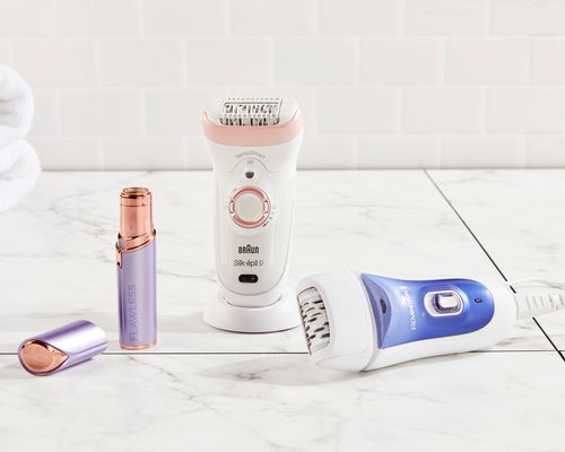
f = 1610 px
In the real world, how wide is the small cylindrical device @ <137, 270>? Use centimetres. 2.5
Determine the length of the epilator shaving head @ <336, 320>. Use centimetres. 6.3
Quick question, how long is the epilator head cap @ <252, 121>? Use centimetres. 6.7
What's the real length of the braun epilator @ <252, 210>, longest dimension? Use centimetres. 15.8
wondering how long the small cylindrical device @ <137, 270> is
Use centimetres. 10.9
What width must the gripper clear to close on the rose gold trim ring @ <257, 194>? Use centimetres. 2.9
